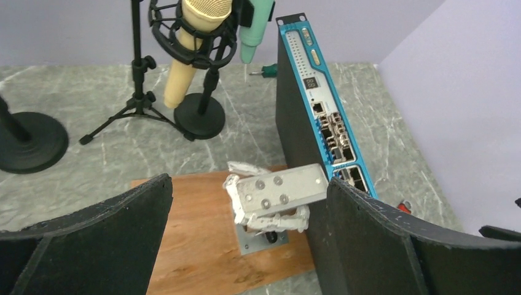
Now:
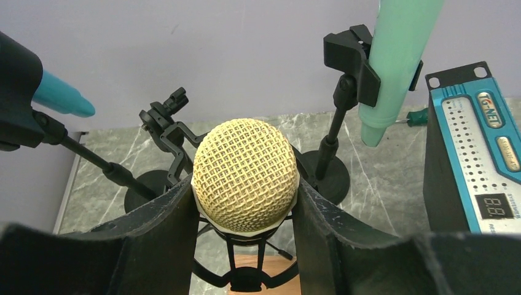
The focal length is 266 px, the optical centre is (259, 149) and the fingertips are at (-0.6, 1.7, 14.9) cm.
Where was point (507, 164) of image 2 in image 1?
[315, 62]
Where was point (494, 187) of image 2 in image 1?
[310, 74]
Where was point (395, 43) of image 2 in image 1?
out of view
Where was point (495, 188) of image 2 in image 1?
[311, 75]
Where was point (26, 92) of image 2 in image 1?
out of view
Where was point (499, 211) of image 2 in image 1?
[312, 84]
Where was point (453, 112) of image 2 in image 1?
[290, 38]
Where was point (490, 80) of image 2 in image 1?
[307, 22]
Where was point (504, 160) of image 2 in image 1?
[314, 61]
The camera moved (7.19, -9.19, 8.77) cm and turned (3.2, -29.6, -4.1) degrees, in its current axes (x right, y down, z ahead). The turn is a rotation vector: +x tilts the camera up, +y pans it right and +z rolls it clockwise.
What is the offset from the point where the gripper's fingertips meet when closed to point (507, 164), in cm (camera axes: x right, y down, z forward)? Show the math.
Same point in image 1: (315, 62)
Lens distortion: small
Corrected for the turn = (315, 62) rotated by (-3.2, 29.6, 4.1) degrees = (499, 66)
Shift in y = 66 - 164 = -98 px
Pixels from centre = 66 - 149 = -83 px
Depth = (focal length * move down - pixels from centre * move ahead) / shift = (266 * (-9.19) - (-83) * 8.77) / (-98) = (-2444.54 - (-727.91)) / (-98) = -1716.63 / (-98) = 17.5 cm
Right of the camera ~ 16.5 cm
Down from the camera ~ 1.0 cm
From the fingertips = (right, down, depth) - fingertips = (16.5, 1.0, 17.5) - (-0.6, 1.7, 14.9) = (17.1, -0.7, 2.6) cm
Would the fingertips close on that exact spot? no
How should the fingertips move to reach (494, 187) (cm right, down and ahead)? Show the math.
Same point in image 1: (310, 74)
Lens distortion: small
Corrected for the turn = (310, 74) rotated by (-3.2, 29.6, 4.1) degrees = (490, 81)
Shift in y = 81 - 187 = -106 px
Pixels from centre = 81 - 149 = -68 px
Depth = (focal length * move down - pixels from centre * move ahead) / shift = (266 * (-9.19) - (-68) * 8.77) / (-106) = (-2444.54 - (-596.36)) / (-106) = -1848.18 / (-106) = 17.4 cm
Right of the camera ~ 15.6 cm
Down from the camera ~ 2.5 cm
From the fingertips = (right, down, depth) - fingertips = (15.6, 2.5, 17.4) - (-0.6, 1.7, 14.9) = (16.2, 0.8, 2.5) cm
Would the fingertips close on that exact spot? no
